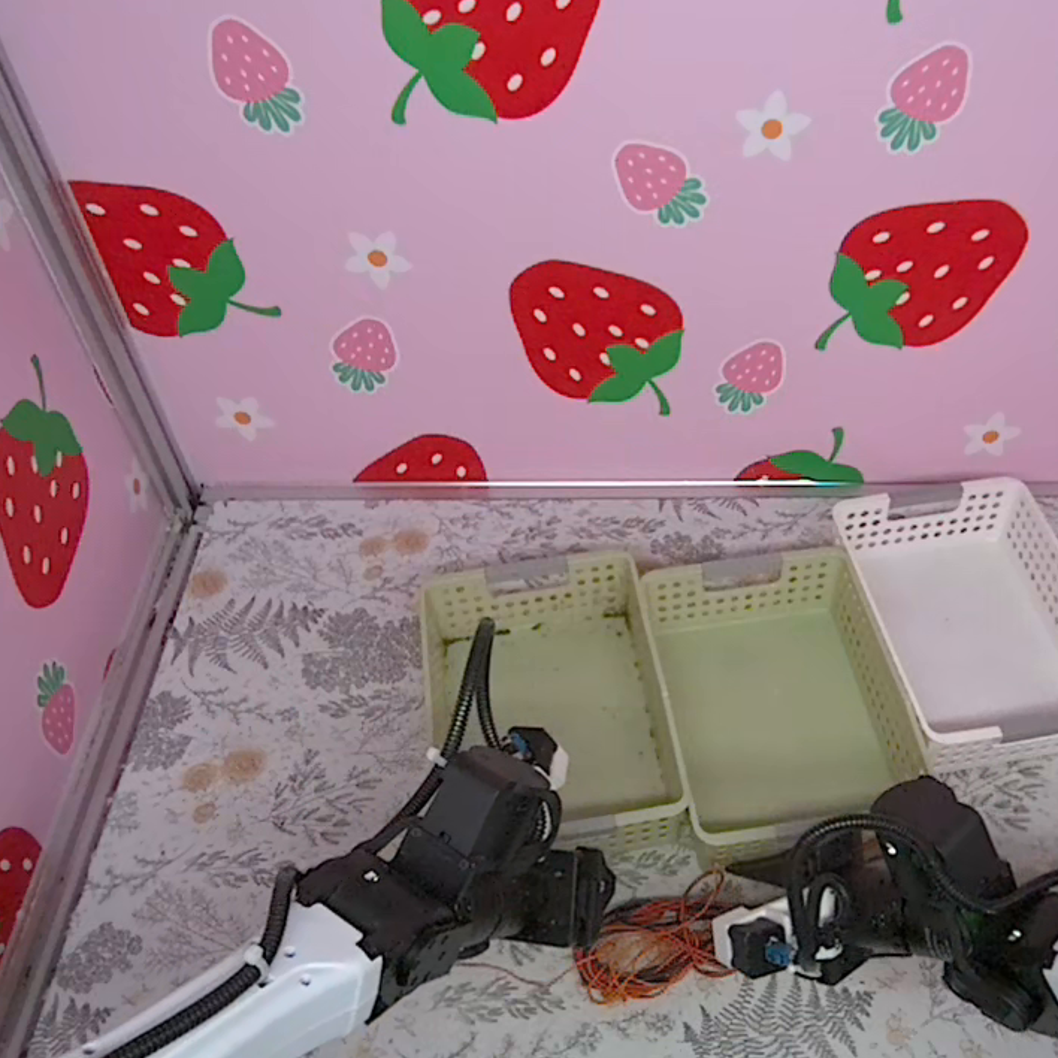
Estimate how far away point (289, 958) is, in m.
0.55
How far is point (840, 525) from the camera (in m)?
1.12
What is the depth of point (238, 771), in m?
1.02
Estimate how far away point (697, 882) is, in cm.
94.2
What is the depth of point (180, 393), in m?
1.16
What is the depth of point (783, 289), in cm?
108.4
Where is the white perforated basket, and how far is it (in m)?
(975, 623), 1.128 m
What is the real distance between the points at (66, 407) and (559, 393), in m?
0.48
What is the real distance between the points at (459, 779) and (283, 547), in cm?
62.4
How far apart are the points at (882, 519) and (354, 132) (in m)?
0.62
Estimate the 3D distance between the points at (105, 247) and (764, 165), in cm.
62.1
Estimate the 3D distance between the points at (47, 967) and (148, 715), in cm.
24.3
